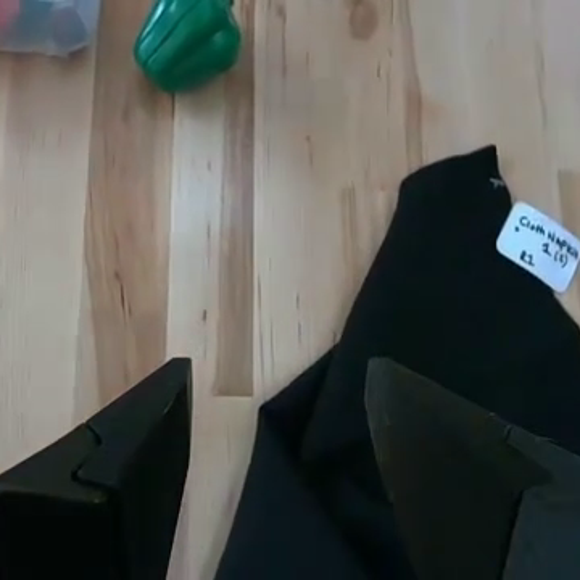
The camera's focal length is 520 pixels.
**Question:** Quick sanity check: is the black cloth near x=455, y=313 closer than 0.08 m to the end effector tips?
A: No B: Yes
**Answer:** A

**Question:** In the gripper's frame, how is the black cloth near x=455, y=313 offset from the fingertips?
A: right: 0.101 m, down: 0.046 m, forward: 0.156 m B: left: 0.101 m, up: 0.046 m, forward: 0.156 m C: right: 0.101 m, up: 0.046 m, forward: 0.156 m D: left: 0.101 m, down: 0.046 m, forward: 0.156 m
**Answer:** A

